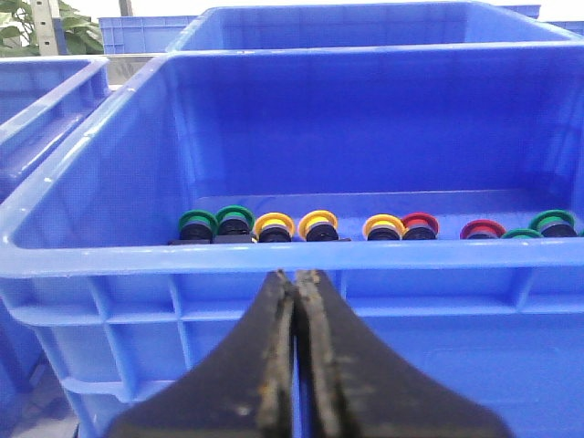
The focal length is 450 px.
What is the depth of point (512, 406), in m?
0.220
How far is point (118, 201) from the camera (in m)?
0.292
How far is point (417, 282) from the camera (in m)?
0.176
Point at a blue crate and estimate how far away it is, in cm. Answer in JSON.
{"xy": [250, 27], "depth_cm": 71.4}
